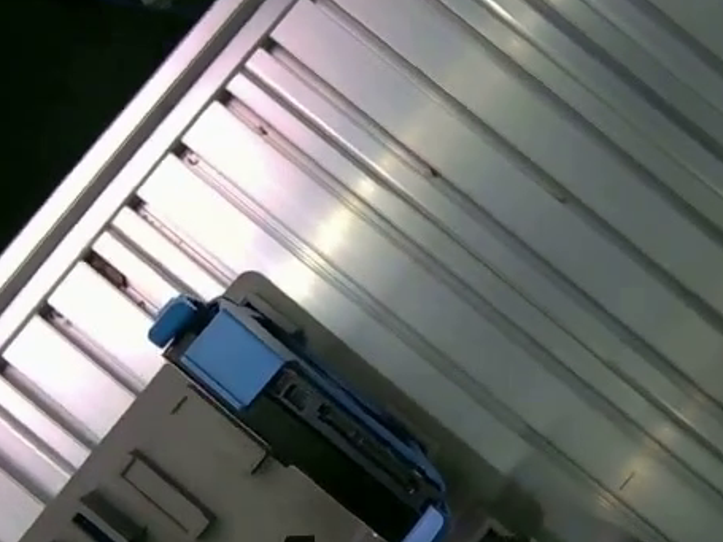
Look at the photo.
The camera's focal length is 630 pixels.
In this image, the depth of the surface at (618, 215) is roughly 37 centimeters.
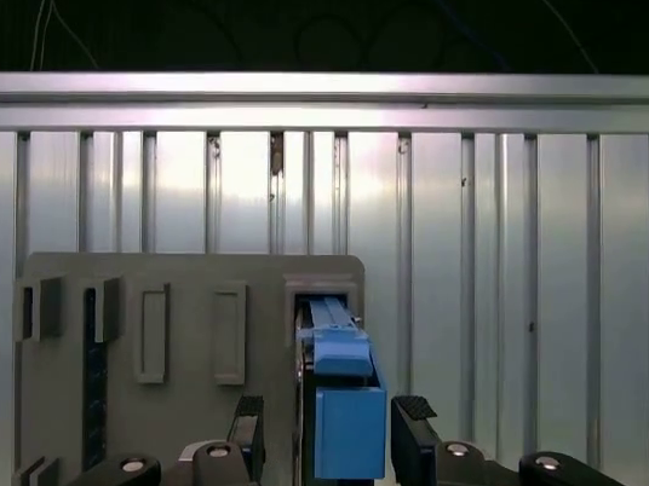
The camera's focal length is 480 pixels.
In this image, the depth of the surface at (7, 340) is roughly 29 centimeters.
